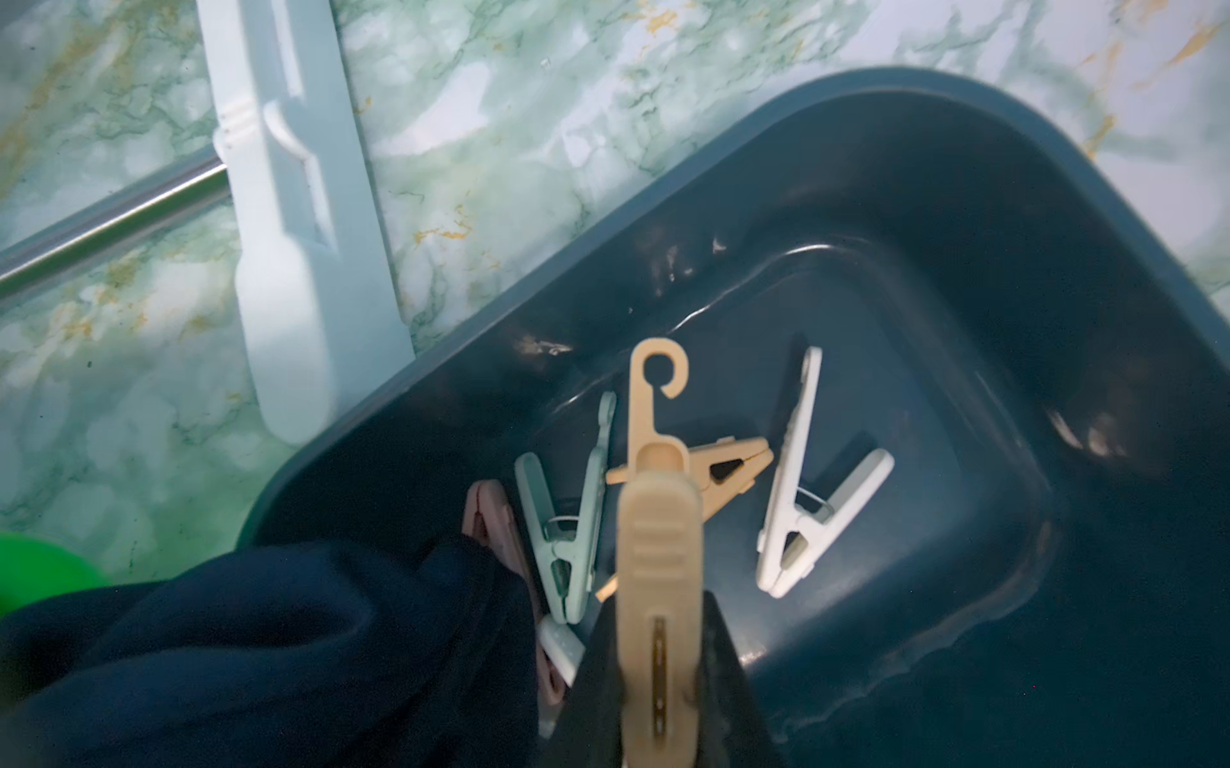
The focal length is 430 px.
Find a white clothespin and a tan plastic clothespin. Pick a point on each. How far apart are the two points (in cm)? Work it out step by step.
White clothespin: at (783, 564), depth ≈ 14.4 cm
Tan plastic clothespin: at (672, 539), depth ≈ 6.9 cm
Gap across the image ≈ 5.5 cm
Depth gap = 14.4 − 6.9 = 7.5 cm
Total distance = √(gap across the image² + depth gap²) = √(5.5² + 7.5²) = 9.3 cm
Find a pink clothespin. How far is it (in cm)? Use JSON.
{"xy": [489, 523], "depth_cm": 15.6}
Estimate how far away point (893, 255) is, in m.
0.15
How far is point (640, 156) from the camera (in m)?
0.18
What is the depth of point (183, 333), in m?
0.21
